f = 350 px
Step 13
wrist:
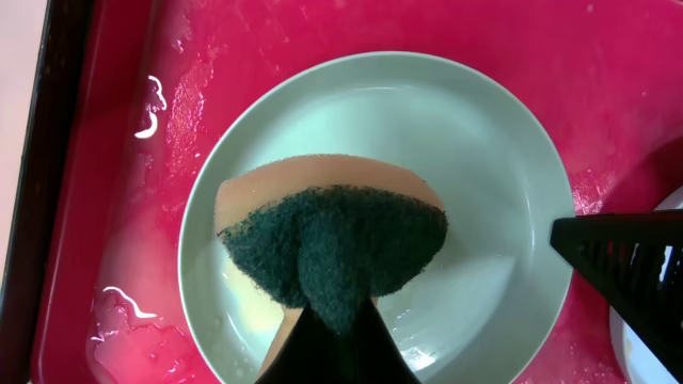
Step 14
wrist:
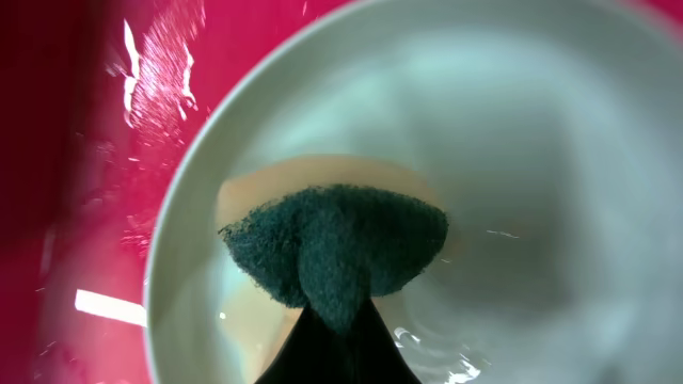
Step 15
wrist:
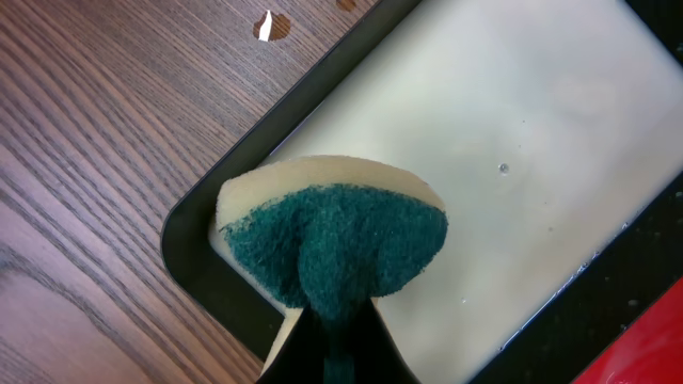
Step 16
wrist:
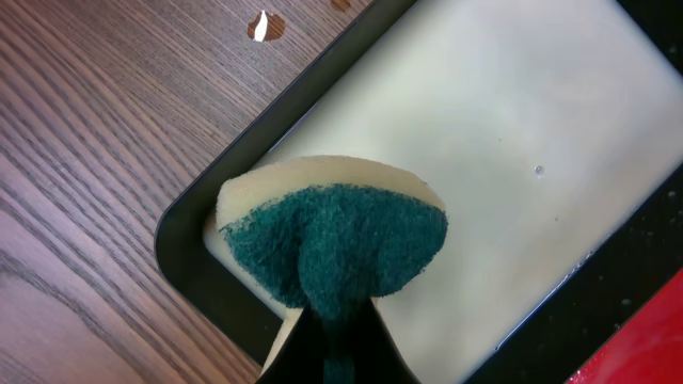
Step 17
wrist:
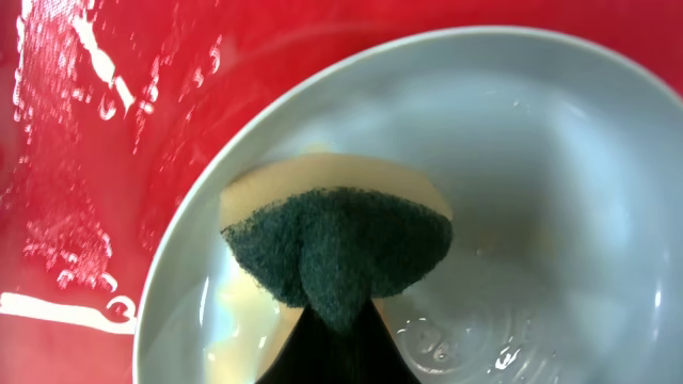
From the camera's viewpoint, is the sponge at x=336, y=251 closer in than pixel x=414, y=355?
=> yes
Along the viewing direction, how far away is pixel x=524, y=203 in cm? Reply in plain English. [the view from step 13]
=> It's 18.1 cm away.
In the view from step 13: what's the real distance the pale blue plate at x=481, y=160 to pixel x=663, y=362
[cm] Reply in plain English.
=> ~10.4 cm
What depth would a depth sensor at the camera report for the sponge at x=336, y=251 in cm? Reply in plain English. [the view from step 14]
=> Maybe 8.2 cm.
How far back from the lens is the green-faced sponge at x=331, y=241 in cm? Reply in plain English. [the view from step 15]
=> Maybe 7.9 cm.
